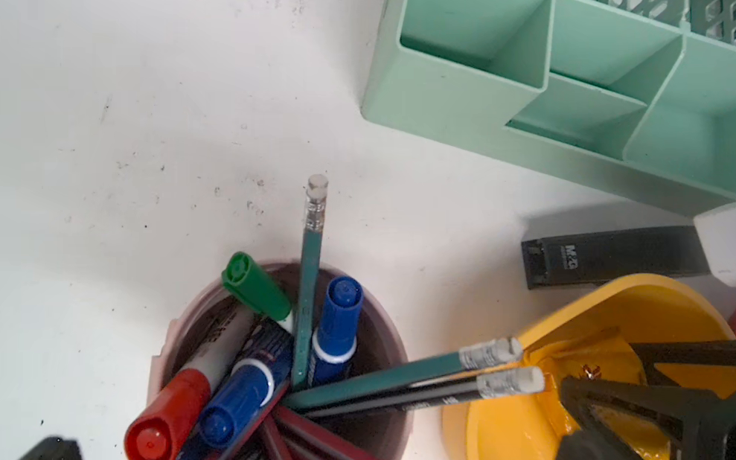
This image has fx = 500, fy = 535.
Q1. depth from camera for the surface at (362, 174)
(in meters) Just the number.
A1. 0.334

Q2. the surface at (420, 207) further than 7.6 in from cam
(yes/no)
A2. Yes

